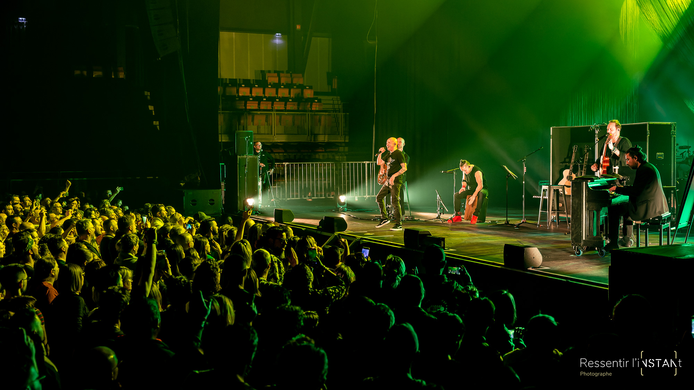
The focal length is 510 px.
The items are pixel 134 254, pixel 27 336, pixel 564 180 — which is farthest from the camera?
pixel 564 180

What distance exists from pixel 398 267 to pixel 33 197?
9900 millimetres

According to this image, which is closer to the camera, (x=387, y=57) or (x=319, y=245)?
(x=319, y=245)

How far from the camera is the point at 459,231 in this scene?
787cm

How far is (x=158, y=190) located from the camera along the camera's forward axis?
41.1ft

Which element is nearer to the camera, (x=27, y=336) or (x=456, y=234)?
(x=27, y=336)

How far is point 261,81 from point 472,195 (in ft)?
37.5

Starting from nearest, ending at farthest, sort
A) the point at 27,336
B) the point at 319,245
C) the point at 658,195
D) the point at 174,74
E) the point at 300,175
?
1. the point at 27,336
2. the point at 658,195
3. the point at 319,245
4. the point at 174,74
5. the point at 300,175

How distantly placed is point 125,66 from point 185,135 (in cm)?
401

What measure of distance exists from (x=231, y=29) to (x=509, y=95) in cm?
1073

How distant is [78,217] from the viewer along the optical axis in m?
5.75

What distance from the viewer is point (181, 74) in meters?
11.5

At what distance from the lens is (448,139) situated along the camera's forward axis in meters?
13.9

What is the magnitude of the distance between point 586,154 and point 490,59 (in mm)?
5424

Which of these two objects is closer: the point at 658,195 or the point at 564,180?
the point at 658,195

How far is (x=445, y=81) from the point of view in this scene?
45.6ft

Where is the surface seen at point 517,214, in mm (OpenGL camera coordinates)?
(3617, -404, -10750)

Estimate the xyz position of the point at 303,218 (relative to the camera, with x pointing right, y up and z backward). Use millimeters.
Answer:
(-825, -447, -9625)

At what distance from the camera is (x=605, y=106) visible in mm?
12219

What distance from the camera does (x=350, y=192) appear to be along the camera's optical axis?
13.1m

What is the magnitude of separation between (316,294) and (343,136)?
15.1 meters

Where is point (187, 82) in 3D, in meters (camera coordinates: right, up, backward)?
(-3.25, 2.30, -10.37)

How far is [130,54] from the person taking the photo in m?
16.6
